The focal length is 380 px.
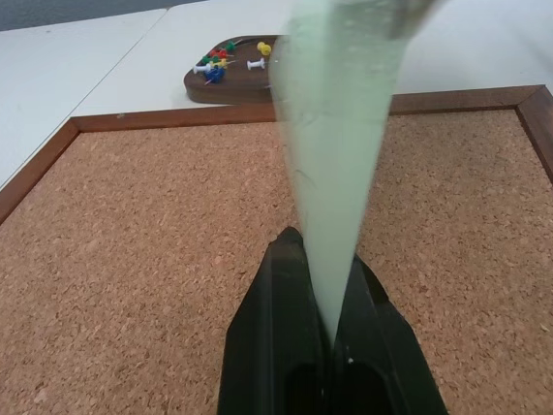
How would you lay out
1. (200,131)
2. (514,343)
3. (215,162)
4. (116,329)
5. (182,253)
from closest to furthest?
1. (514,343)
2. (116,329)
3. (182,253)
4. (215,162)
5. (200,131)

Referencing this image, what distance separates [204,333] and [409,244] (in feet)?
0.267

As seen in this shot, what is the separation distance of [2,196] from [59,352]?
122 millimetres

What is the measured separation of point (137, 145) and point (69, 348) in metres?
0.128

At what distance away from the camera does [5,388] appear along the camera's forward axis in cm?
12.7

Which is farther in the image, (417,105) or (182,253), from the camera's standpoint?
(417,105)

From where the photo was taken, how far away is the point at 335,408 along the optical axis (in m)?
0.060

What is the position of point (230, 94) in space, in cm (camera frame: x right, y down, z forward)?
(-3.2, -7.9, 26.7)

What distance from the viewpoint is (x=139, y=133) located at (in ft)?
0.783

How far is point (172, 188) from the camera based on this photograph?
19.2cm

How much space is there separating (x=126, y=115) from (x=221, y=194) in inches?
4.55

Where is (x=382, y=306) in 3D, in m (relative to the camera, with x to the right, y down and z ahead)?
(0.019, 0.018, 0.068)

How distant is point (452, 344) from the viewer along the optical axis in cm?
11.5

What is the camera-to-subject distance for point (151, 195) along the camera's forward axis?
191 millimetres

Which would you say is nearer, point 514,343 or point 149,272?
point 514,343

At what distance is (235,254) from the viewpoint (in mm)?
154

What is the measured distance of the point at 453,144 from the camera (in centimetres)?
18.1

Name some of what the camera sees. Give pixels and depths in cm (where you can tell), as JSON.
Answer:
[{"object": "dark brown tray", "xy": [200, 79], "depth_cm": 28.3}, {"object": "pale green note", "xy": [339, 122]}]
